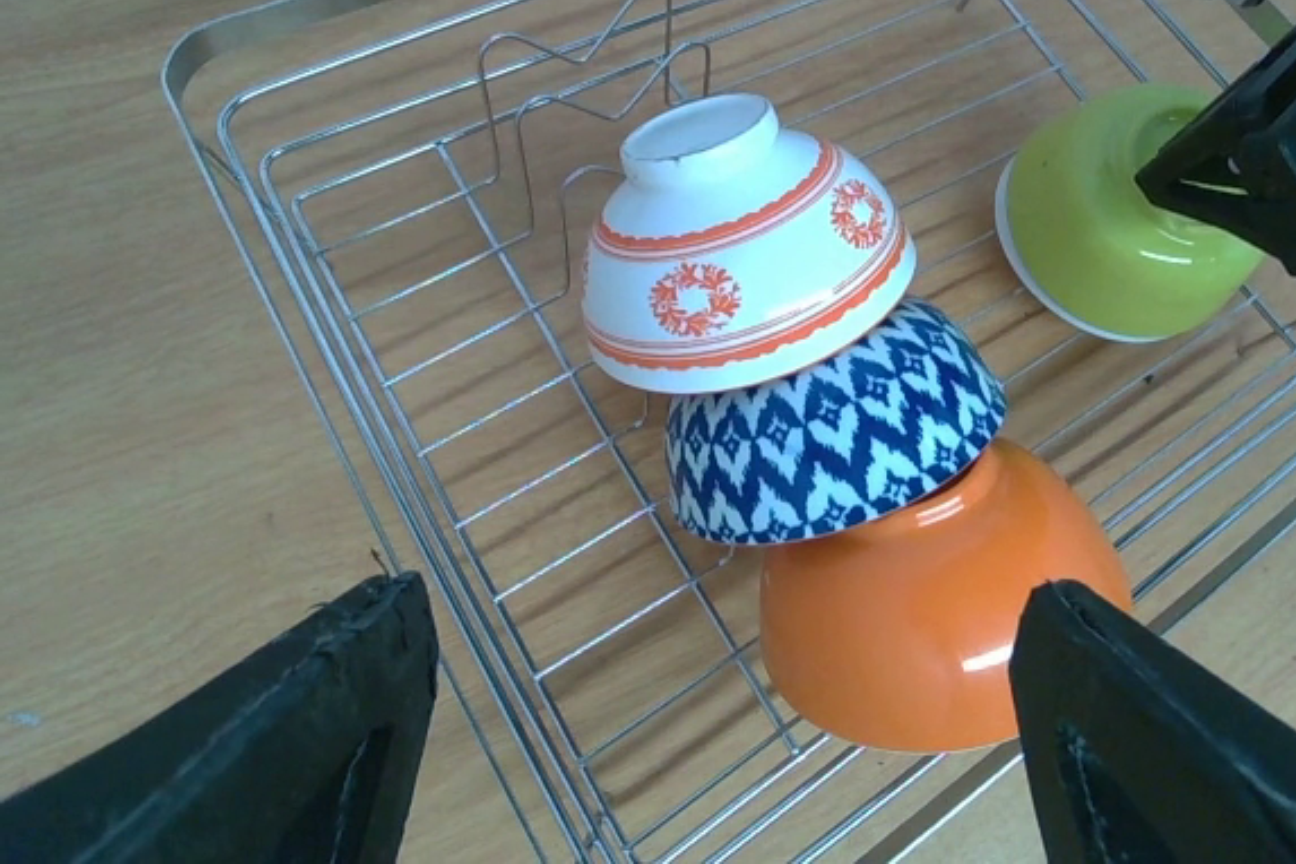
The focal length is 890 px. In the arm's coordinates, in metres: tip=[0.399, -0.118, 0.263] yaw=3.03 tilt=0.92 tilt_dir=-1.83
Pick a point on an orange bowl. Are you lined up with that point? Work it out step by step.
Orange bowl: at (887, 616)
Spot straight below the gripper: (589, 709)
Offset right in the image ≈ 0.071 m
Offset up in the image ≈ 0.021 m
Image right, in the arm's axes = (cos(yaw), sin(yaw)) = (cos(3.03), sin(3.03)) = (-0.994, 0.111)
Image up, in the arm's axes = (-sin(yaw), cos(yaw)) = (-0.111, -0.994)
Move = offset right * image right + offset up * image up = 0.071 * (-0.994, 0.111) + 0.021 * (-0.111, -0.994) = (-0.073, -0.013) m
Goal = tip + move = (0.399, -0.118) + (-0.073, -0.013) = (0.326, -0.131) m
Length of the move = sqrt((-0.073)^2 + (-0.013)^2) = 0.074 m
Lined up (within 0.02 m)? 0.074 >= 0.02, so no
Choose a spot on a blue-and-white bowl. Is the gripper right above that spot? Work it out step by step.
Blue-and-white bowl: at (817, 451)
Spot straight below the gripper: (589, 709)
Offset right in the image ≈ 0.050 m
Offset up in the image ≈ 0.063 m
Image right, in the arm's axes = (cos(yaw), sin(yaw)) = (cos(3.03), sin(3.03)) = (-0.994, 0.111)
Image up, in the arm's axes = (-sin(yaw), cos(yaw)) = (-0.111, -0.994)
Move = offset right * image right + offset up * image up = 0.050 * (-0.994, 0.111) + 0.063 * (-0.111, -0.994) = (-0.057, -0.057) m
Goal = tip + move = (0.399, -0.118) + (-0.057, -0.057) = (0.342, -0.175) m
Length of the move = sqrt((-0.057)^2 + (-0.057)^2) = 0.081 m
Lined up (within 0.02 m)? 0.081 >= 0.02, so no
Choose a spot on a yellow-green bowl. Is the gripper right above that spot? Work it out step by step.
Yellow-green bowl: at (1113, 263)
Spot straight below the gripper: (589, 709)
Offset right in the image ≈ 0.188 m
Offset up in the image ≈ 0.161 m
Image right, in the arm's axes = (cos(yaw), sin(yaw)) = (cos(3.03), sin(3.03)) = (-0.994, 0.111)
Image up, in the arm's axes = (-sin(yaw), cos(yaw)) = (-0.111, -0.994)
Move = offset right * image right + offset up * image up = 0.188 * (-0.994, 0.111) + 0.161 * (-0.111, -0.994) = (-0.205, -0.139) m
Goal = tip + move = (0.399, -0.118) + (-0.205, -0.139) = (0.194, -0.257) m
Length of the move = sqrt((-0.205)^2 + (-0.139)^2) = 0.248 m
Lined up (within 0.02 m)? 0.248 >= 0.02, so no
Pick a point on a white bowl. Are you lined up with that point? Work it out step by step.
White bowl: at (752, 252)
Spot straight below the gripper: (589, 709)
Offset right in the image ≈ 0.028 m
Offset up in the image ≈ 0.113 m
Image right, in the arm's axes = (cos(yaw), sin(yaw)) = (cos(3.03), sin(3.03)) = (-0.994, 0.111)
Image up, in the arm's axes = (-sin(yaw), cos(yaw)) = (-0.111, -0.994)
Move = offset right * image right + offset up * image up = 0.028 * (-0.994, 0.111) + 0.113 * (-0.111, -0.994) = (-0.040, -0.109) m
Goal = tip + move = (0.399, -0.118) + (-0.040, -0.109) = (0.359, -0.227) m
Length of the move = sqrt((-0.040)^2 + (-0.109)^2) = 0.116 m
Lined up (within 0.02 m)? 0.116 >= 0.02, so no
